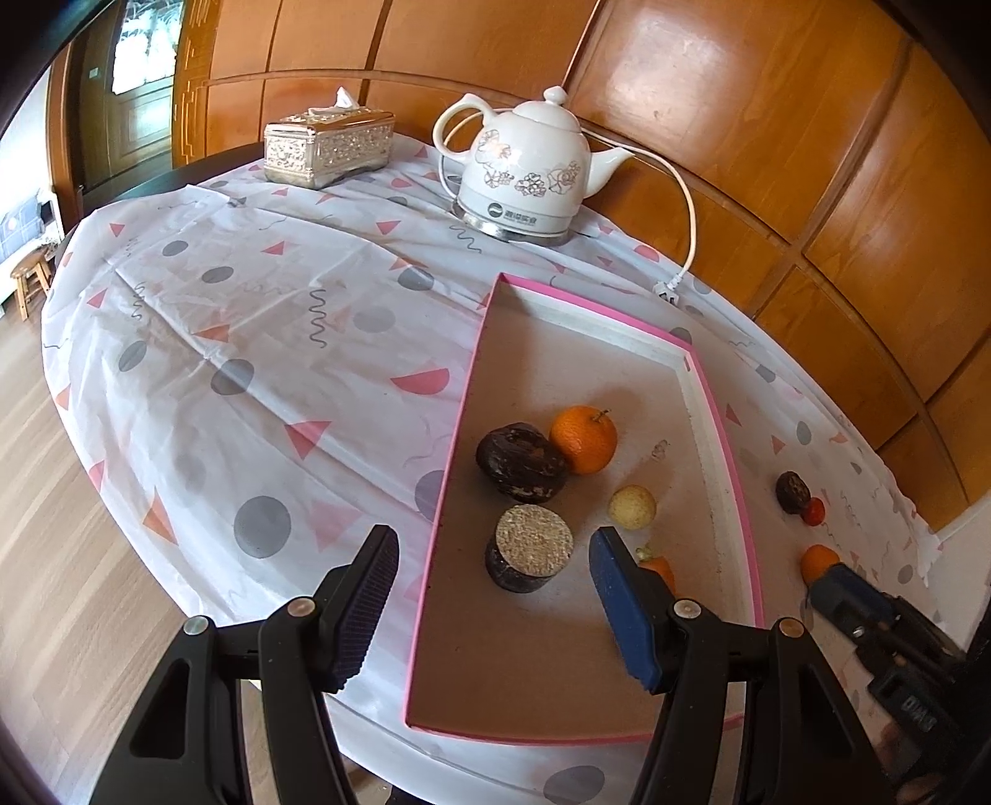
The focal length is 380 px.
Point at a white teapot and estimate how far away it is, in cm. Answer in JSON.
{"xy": [531, 169], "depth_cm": 33.2}
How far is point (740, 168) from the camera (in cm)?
32.6
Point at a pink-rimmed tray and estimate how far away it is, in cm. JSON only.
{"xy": [503, 666], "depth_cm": 14.5}
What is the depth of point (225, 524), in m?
0.148
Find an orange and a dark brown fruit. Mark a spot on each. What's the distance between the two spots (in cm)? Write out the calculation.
Orange: at (583, 431), depth ≈ 19.6 cm
Dark brown fruit: at (518, 457), depth ≈ 17.8 cm
Offset in the image plane ≈ 3.8 cm
Depth offset = 19.6 - 17.8 = 1.8 cm
Straight-line distance = √(offset in the image plane² + depth offset²) = √(3.8² + 1.8²) = 4.2 cm
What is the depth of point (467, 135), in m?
0.456
